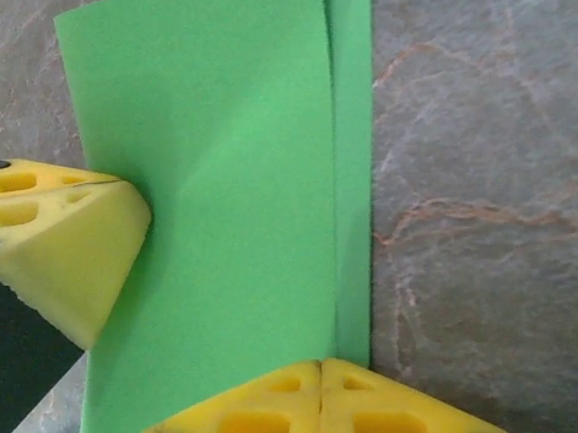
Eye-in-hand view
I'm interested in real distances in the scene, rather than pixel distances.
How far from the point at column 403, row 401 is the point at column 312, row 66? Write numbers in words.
Six centimetres.
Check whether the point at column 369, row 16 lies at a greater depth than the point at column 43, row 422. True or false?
False.
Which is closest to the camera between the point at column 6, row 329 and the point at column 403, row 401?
The point at column 403, row 401.
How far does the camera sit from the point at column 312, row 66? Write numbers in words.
Nine centimetres.
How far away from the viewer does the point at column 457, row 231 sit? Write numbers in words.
Eight centimetres.
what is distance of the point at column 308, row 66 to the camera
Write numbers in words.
Nine centimetres.
